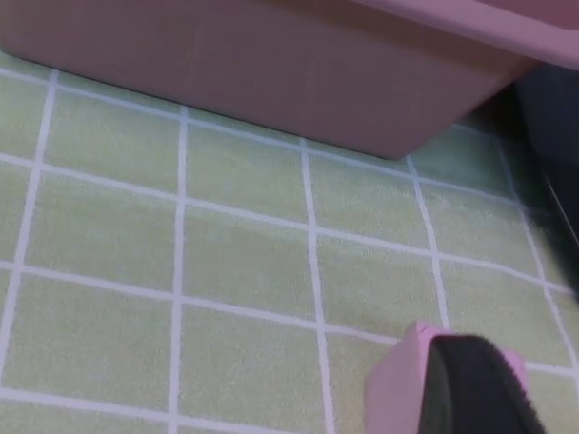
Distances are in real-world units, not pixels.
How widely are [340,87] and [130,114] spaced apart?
0.074m

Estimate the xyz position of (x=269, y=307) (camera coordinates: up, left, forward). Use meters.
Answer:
(-0.029, 0.006, 0.271)

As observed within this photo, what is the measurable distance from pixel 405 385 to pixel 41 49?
0.160 metres

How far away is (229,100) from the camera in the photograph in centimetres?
30.5

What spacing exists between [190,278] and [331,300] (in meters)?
0.049

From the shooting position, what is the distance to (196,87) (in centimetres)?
29.9

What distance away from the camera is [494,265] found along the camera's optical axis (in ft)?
1.086

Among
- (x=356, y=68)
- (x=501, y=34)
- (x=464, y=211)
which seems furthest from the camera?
(x=464, y=211)

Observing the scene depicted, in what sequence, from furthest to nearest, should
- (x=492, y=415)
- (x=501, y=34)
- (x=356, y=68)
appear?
1. (x=356, y=68)
2. (x=501, y=34)
3. (x=492, y=415)

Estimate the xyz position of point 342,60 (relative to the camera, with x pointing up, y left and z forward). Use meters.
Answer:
(0.051, -0.017, 0.279)

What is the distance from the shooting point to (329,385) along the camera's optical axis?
0.262 m

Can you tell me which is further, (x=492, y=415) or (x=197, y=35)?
(x=197, y=35)

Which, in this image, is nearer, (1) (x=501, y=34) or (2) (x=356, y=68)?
(1) (x=501, y=34)

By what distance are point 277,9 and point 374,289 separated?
100mm

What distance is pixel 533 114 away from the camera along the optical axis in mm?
372

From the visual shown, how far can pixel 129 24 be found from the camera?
10.61 inches

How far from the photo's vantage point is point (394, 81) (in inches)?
11.35

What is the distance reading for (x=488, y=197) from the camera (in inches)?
14.04

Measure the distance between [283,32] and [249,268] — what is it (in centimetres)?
7.6

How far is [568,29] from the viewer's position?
0.282 m

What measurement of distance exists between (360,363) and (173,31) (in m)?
0.120

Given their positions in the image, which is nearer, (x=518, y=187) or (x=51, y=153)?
(x=51, y=153)

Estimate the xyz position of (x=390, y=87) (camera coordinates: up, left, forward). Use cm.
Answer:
(4.4, -3.4, 29.2)
